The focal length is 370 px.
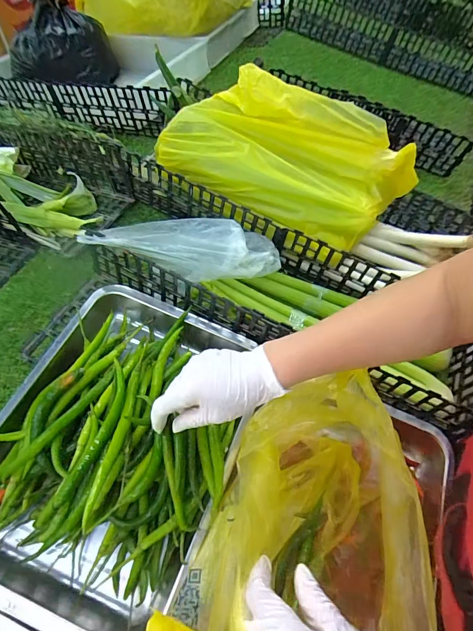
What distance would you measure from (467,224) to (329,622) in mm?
758

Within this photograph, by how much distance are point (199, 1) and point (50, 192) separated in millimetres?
682

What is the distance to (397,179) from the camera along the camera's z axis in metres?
0.65

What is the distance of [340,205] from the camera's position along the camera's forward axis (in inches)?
24.44

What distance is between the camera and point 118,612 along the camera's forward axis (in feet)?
1.33

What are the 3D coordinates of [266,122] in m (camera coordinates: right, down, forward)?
(0.053, -0.339, 0.641)

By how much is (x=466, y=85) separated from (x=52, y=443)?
160.1cm

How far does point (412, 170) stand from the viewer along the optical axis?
64.5cm

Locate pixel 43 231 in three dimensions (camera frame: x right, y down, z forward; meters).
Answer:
(-0.349, -0.152, 0.662)

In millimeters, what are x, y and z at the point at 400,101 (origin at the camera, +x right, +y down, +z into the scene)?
(546, -714, 1215)

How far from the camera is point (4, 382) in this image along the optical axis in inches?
20.42

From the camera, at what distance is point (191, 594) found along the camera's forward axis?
1.056 feet

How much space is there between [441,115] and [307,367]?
1.26 m

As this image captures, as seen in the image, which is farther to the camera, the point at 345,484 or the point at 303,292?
the point at 303,292

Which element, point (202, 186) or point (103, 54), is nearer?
point (202, 186)

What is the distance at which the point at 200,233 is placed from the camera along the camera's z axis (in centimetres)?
59.0

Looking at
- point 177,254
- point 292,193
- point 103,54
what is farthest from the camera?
point 103,54

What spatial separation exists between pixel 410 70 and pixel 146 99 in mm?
999

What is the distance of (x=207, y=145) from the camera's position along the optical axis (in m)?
0.64

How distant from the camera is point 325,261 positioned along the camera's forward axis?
2.115 ft

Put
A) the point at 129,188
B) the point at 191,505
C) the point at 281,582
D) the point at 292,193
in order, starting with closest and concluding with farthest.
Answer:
the point at 281,582, the point at 191,505, the point at 292,193, the point at 129,188

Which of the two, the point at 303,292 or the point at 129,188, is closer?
the point at 303,292

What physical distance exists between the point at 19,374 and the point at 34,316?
3.74 inches
